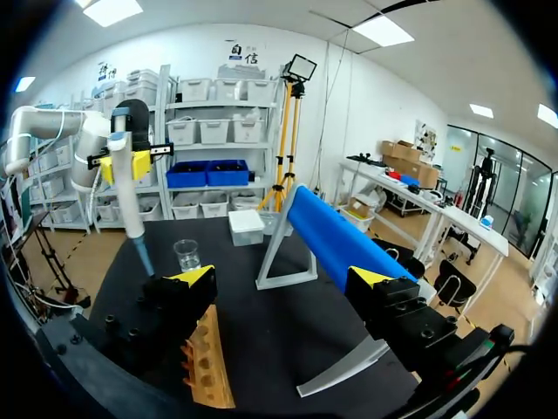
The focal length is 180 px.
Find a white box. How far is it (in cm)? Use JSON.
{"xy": [245, 223], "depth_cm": 59.6}
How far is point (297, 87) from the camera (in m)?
1.608
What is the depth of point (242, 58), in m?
1.724
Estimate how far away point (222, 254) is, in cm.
53.4
